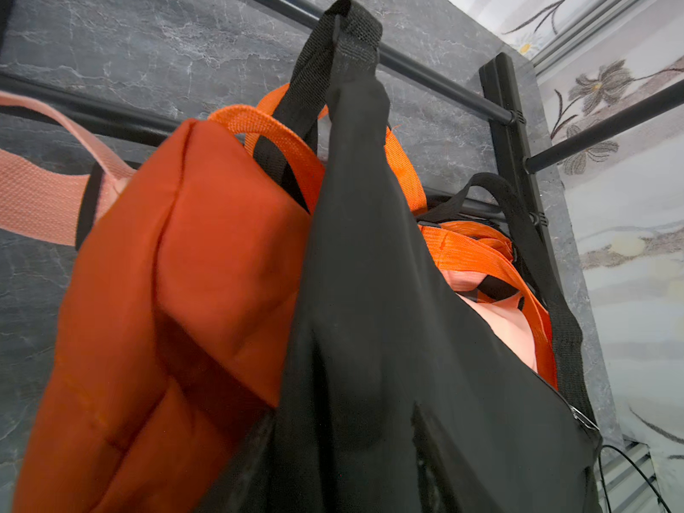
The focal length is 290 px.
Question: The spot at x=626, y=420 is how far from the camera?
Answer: 50.0 cm

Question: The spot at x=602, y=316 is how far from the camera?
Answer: 53.1 cm

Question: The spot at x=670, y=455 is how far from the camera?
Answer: 45.4 cm

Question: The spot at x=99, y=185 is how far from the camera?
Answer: 13.2 cm

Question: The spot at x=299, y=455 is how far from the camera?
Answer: 8.2 cm

